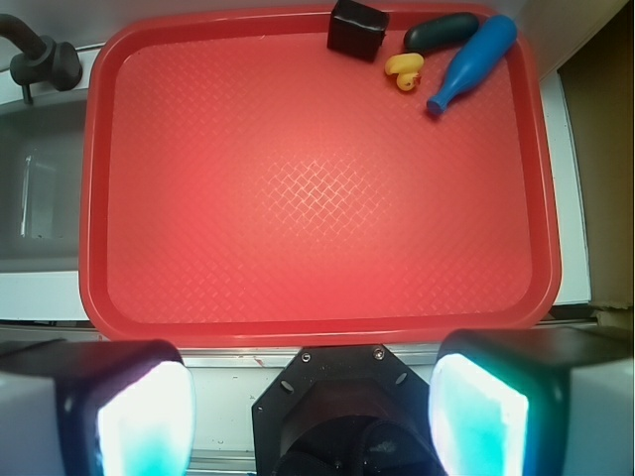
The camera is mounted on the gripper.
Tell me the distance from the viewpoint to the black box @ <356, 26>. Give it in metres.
Depth: 0.273 metres.
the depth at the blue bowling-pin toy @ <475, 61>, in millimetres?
I'd estimate 273 millimetres.
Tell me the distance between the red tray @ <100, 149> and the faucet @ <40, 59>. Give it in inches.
My estimate is 4.4 inches.
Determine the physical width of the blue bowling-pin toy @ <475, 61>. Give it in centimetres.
Somewhere near 3.4 centimetres.
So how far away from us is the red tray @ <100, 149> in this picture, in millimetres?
Somewhere near 298 millimetres.
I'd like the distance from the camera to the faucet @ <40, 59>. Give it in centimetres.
The depth is 28.8 centimetres.
